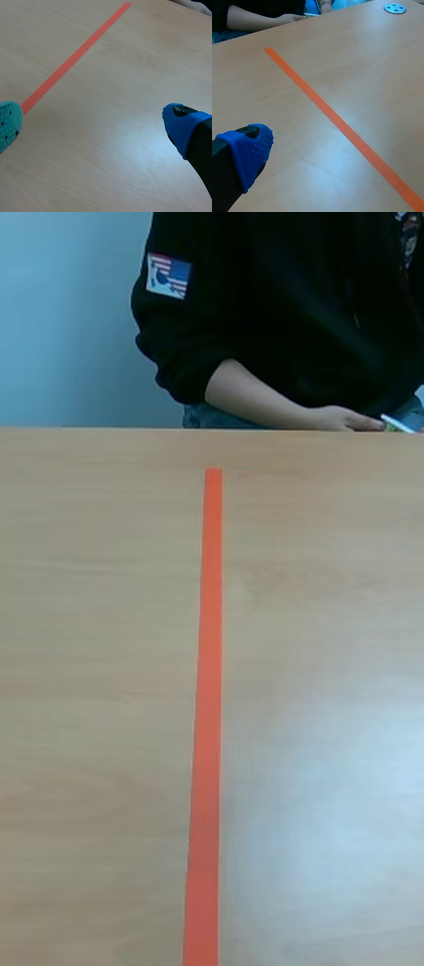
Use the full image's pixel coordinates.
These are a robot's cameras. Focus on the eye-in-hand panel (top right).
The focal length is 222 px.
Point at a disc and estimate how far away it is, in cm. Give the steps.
Position in the image: (395, 8)
Edges: (383, 8), (406, 8)
Span in the image = 406 - 383 = 23 px
Actual span: about 8.1 cm
Distance = focal length * actual span / span in the image = 222 * 8.1 / 23 = 78.2 cm
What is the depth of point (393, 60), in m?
0.552
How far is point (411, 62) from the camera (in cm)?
55.2
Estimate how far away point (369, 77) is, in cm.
50.3
